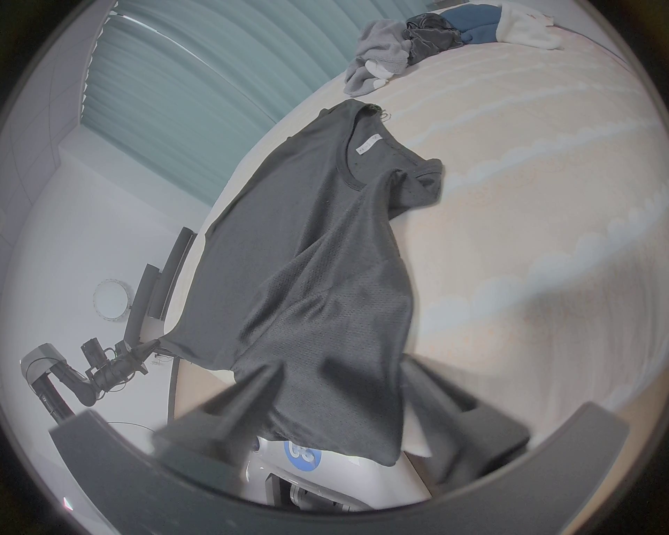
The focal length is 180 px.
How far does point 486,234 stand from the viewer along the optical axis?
7.7 cm

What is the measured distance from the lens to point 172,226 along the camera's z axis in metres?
1.837

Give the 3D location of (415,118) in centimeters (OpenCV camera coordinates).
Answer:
(8.8, -16.3, 15.2)

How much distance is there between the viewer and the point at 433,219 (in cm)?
10.1

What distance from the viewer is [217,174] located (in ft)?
6.188

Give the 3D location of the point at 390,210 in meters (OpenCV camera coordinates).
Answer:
(0.040, -0.040, 0.120)

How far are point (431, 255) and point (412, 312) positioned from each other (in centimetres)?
3.4

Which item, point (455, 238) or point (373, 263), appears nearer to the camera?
point (455, 238)

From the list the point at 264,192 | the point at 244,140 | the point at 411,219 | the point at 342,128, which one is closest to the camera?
the point at 411,219

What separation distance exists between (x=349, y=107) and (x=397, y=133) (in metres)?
0.161

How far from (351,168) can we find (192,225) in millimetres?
2825

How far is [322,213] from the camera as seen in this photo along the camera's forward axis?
0.552 feet

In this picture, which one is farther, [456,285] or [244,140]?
[244,140]

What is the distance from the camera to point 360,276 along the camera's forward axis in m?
0.122

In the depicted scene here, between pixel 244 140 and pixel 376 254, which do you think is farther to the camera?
pixel 244 140

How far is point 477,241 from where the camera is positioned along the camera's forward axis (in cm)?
7.9

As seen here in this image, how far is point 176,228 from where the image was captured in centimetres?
187.1

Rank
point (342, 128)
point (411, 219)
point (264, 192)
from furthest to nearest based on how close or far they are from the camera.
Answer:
point (264, 192)
point (342, 128)
point (411, 219)

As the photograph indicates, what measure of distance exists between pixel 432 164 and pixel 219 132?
2223mm

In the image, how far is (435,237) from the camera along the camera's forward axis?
96 millimetres

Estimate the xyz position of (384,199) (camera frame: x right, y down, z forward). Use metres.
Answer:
(0.034, -0.046, 0.114)

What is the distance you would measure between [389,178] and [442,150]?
0.199ft

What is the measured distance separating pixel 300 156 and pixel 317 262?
0.247 m
